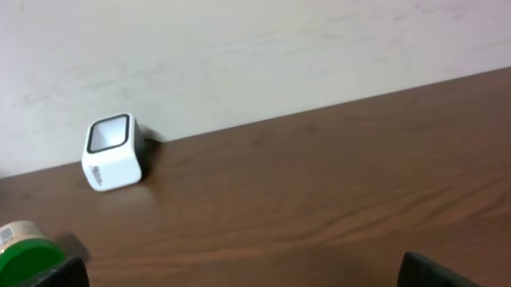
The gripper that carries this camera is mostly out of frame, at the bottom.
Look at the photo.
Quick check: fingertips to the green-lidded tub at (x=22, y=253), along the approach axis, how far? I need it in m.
~0.177 metres.
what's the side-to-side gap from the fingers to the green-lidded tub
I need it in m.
Left by 0.222 metres.
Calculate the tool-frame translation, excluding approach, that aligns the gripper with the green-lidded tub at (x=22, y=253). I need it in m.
Left by 0.222 metres, down by 0.136 metres.
